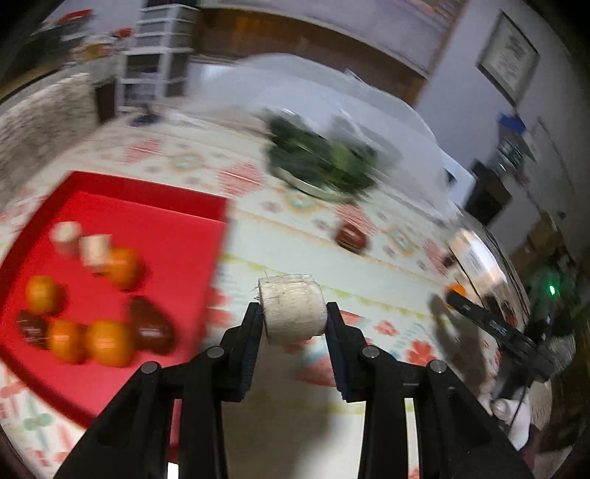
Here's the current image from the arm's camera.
What is the distance between the camera and the spot at [287, 206]? Answer in a sentence.

Relative to the camera, the spot at [287, 206] sits at a depth of 306 mm.

Is the spot at [352, 437] nearer the camera than the red tray at [177, 236], or is it the reverse? Answer in a sentence.

Of the two, the spot at [352, 437] and the red tray at [177, 236], the one nearest the camera is the spot at [352, 437].

